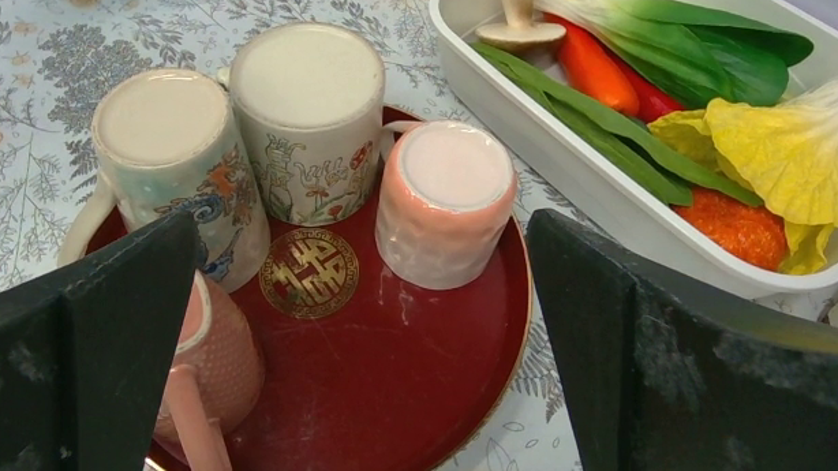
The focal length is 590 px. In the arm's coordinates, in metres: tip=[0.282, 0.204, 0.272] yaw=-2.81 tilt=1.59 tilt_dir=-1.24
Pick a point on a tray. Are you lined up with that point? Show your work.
Tray: pixel (393, 358)
Where the gripper would land if it went straight down: (343, 468)
Offset right in the picture ≈ 0.031 m
Offset up in the picture ≈ 0.065 m
Picture right, in the arm's axes = (cos(yaw), sin(yaw)) = (cos(-2.81), sin(-2.81)) = (-0.946, -0.326)
Picture up, in the arm's axes = (-sin(yaw), cos(yaw)) = (0.326, -0.946)
Move = offset right × picture right + offset up × picture up = 0.031 × (-0.946, -0.326) + 0.065 × (0.326, -0.946) = (-0.008, -0.072) m
Target = tip + move = (0.282, 0.204) + (-0.008, -0.072) = (0.274, 0.132) m
Distance to move = √((-0.008)² + (-0.072)²) = 0.072 m
Lined up (within 0.02 m)? 0.072 ≥ 0.02, so no
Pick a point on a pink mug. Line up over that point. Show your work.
Pink mug: pixel (216, 369)
Where the gripper would land if it went straight down: (343, 468)
Offset right in the picture ≈ -0.066 m
Offset up in the picture ≈ 0.028 m
Picture right, in the arm's axes = (cos(yaw), sin(yaw)) = (cos(-2.81), sin(-2.81)) = (-0.946, -0.326)
Picture up, in the arm's axes = (-sin(yaw), cos(yaw)) = (0.326, -0.946)
Move = offset right × picture right + offset up × picture up = -0.066 × (-0.946, -0.326) + 0.028 × (0.326, -0.946) = (0.072, -0.005) m
Target = tip + move = (0.282, 0.204) + (0.072, -0.005) = (0.354, 0.199) m
Distance to move = √(0.072² + (-0.005)²) = 0.072 m
Already lined up (within 0.02 m)? 0.072 ≥ 0.02, so no
